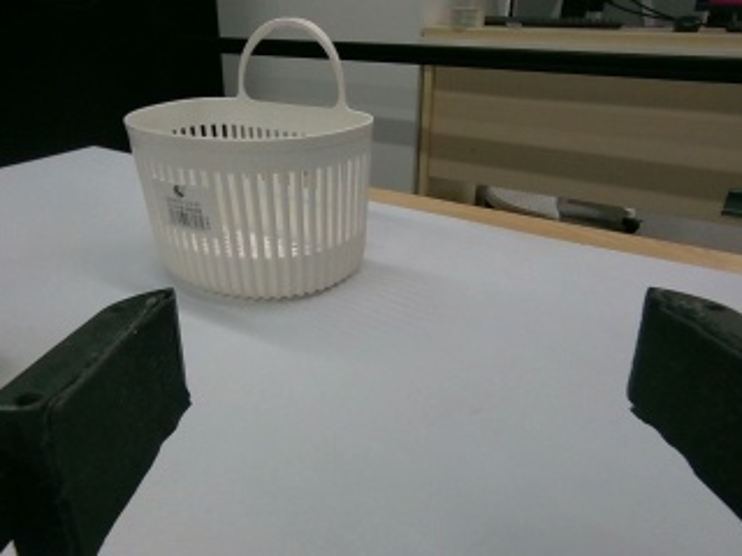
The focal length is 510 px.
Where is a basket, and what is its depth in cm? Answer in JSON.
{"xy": [249, 202], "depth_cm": 27.5}
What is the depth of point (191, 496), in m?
0.184
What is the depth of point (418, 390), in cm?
23.8
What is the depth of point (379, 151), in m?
1.572
